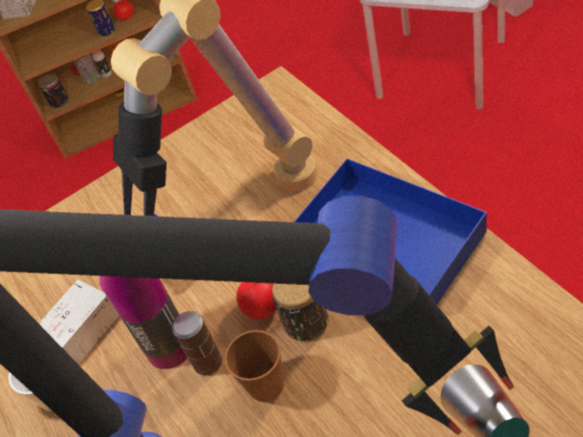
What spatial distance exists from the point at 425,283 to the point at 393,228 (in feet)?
2.018

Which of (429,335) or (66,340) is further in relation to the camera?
(66,340)

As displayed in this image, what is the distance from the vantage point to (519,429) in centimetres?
94.3

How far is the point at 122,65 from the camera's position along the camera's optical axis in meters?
1.252

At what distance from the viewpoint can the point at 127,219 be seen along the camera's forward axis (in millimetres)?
835

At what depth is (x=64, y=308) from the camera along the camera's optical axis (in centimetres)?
148.1

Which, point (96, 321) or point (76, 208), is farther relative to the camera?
point (76, 208)

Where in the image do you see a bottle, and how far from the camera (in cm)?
(147, 317), 131.2 cm

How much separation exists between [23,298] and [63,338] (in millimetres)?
218

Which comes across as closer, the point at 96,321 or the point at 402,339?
the point at 402,339

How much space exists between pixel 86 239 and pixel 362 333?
696 mm

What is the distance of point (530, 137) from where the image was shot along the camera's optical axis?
9.214 feet

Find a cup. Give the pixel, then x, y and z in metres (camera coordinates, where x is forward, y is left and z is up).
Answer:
[255,362], at (1.379, 0.062, -0.247)

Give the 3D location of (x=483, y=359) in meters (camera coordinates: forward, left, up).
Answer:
(1.331, -0.316, -0.232)

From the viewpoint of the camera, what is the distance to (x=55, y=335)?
4.741 ft

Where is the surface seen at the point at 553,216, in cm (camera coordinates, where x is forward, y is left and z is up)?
(257.7, -83.7, 0.7)

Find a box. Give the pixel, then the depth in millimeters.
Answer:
(79, 319), 1458 millimeters

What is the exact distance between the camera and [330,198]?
1.602 meters

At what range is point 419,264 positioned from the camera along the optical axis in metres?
1.472

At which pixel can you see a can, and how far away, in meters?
(197, 342), 1.329 meters

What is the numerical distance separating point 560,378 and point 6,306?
84.8cm
